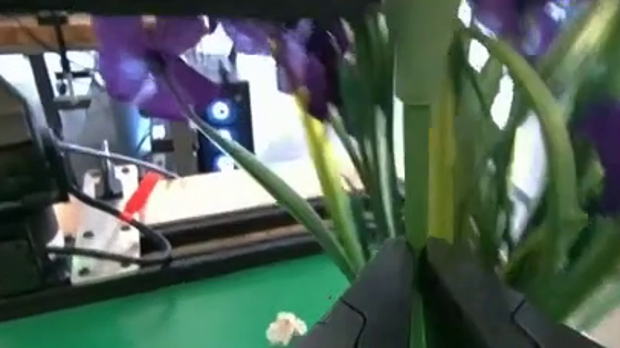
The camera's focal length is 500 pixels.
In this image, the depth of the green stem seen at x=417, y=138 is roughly 0.10 meters.
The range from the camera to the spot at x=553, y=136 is 0.10 meters.
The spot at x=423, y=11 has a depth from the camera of 0.09 meters.
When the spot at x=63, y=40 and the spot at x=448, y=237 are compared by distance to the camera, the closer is the spot at x=448, y=237.
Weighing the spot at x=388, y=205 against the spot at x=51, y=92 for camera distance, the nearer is the spot at x=388, y=205.
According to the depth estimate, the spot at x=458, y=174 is 0.11 meters from the camera.
